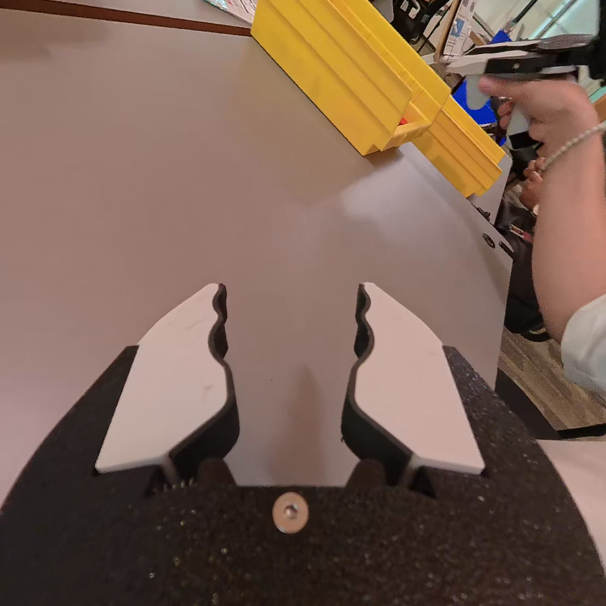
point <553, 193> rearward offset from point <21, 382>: 270 mm.
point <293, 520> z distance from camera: 51 mm.
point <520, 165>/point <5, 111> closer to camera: Point <5, 111>.
